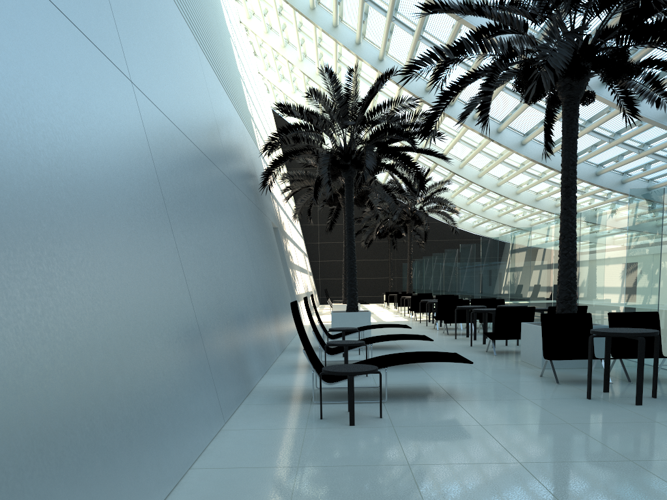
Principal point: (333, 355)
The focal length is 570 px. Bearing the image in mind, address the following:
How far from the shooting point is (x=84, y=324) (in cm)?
307

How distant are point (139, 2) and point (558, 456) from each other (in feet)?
20.9

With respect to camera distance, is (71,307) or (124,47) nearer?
(71,307)

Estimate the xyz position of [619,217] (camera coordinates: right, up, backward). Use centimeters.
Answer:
(484, 234, -963)

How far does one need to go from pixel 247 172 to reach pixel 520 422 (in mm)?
9874

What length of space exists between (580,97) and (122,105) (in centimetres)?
705

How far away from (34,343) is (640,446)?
172 inches

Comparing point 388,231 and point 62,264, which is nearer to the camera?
point 62,264

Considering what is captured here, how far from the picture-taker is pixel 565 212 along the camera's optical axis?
8.85m

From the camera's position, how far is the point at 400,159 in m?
14.0

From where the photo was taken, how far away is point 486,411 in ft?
19.4

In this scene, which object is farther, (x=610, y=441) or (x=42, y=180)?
(x=610, y=441)

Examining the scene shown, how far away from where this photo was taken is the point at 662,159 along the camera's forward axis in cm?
1714

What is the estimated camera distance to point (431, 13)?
27.1 ft

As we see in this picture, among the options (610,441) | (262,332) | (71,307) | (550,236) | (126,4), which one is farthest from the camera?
(550,236)

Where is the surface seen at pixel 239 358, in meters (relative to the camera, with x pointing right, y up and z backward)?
(-1.16, -0.03, -7.03)

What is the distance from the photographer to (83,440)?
2.76 metres

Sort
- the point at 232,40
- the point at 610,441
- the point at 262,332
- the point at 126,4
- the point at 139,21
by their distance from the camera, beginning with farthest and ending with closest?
the point at 232,40, the point at 262,332, the point at 139,21, the point at 126,4, the point at 610,441

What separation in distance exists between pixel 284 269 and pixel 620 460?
15153mm

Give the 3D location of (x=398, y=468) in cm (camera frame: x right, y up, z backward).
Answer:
(47, -82, -413)

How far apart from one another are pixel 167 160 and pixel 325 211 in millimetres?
33673

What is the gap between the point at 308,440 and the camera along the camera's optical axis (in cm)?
492

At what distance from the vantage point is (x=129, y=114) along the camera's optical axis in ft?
15.9
